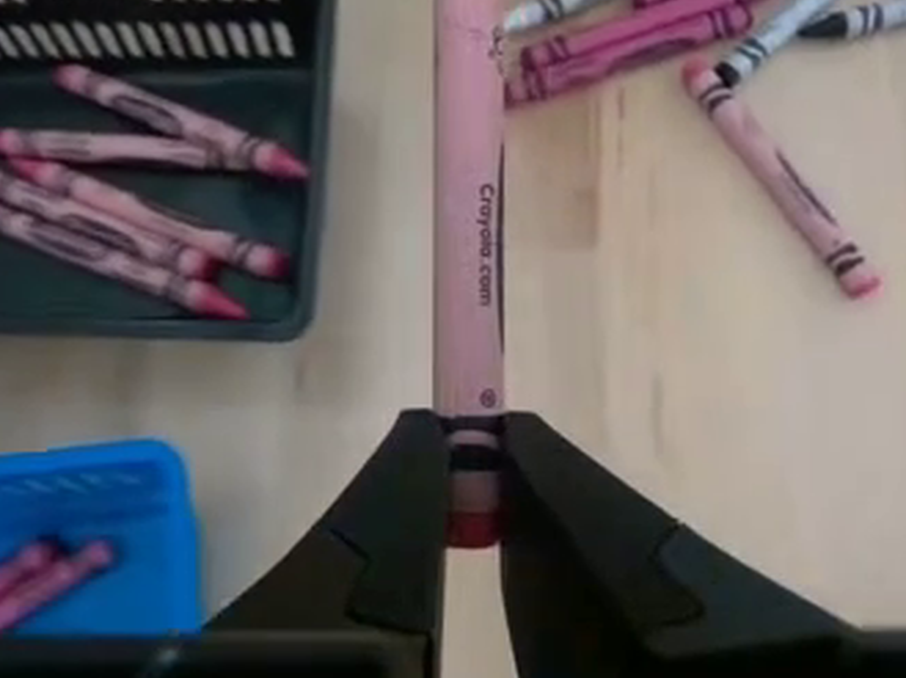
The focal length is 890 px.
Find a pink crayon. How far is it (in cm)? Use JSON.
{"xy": [744, 136], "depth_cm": 26.2}
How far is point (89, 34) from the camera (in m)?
0.274
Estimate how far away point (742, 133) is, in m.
0.263
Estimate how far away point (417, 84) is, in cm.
28.1
